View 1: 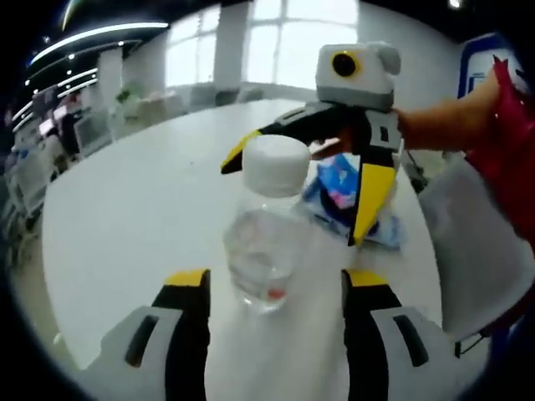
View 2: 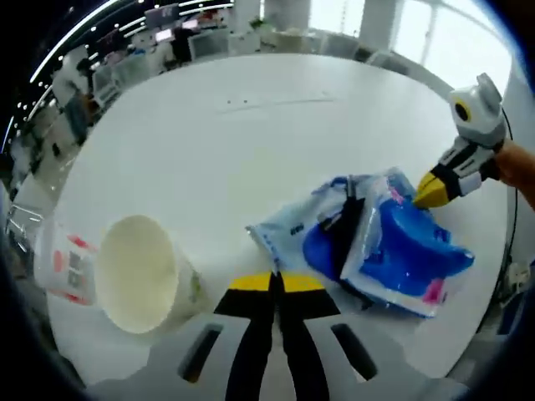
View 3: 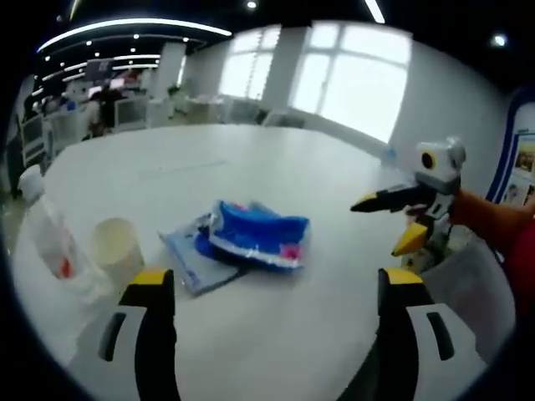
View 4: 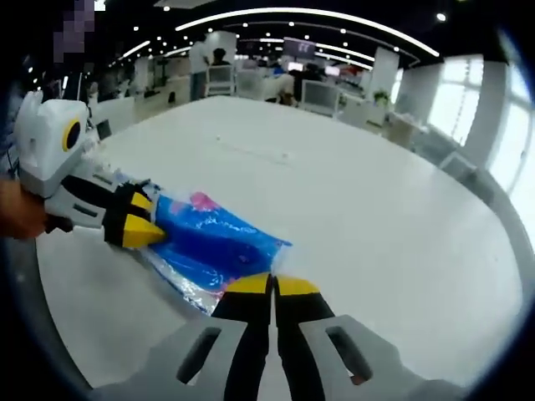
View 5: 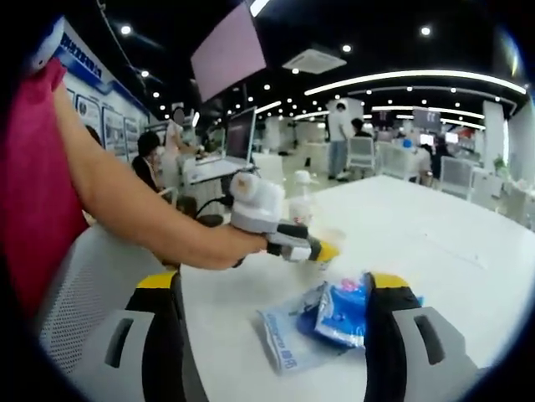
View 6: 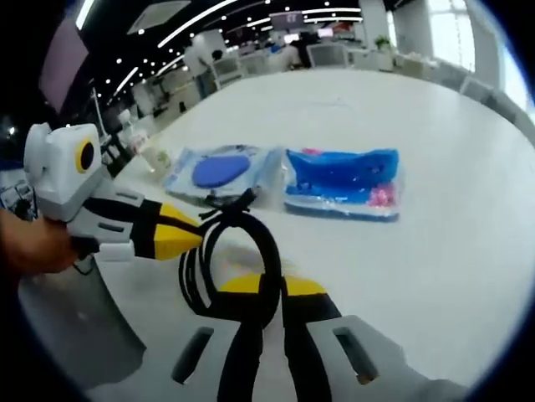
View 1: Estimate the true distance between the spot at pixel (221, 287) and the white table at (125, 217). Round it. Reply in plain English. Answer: The spot at pixel (221, 287) and the white table at (125, 217) are 23 cm apart.
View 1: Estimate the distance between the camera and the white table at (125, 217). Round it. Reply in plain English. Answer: Looking through the camera, the white table at (125, 217) is about 24 cm away.
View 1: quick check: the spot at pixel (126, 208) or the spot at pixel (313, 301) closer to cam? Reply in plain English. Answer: In the depth comparison of the spot at pixel (126, 208) and the spot at pixel (313, 301), the closer one is the spot at pixel (313, 301).
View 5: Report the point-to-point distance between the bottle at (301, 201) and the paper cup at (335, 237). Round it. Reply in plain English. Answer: Going straight from the bottle at (301, 201) to the paper cup at (335, 237) covers 10 cm.
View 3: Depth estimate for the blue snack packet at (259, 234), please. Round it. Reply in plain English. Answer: The range from the camera to the blue snack packet at (259, 234) is 24 cm.
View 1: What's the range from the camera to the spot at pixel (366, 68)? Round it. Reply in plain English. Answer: Measured from the camera, the spot at pixel (366, 68) is 10 cm away.
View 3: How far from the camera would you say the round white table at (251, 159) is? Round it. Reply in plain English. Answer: From where the picture was taken, the round white table at (251, 159) is about 62 cm away.
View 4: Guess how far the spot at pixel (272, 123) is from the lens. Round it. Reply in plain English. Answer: Along the camera's viewing axis, the spot at pixel (272, 123) is 61 cm out.
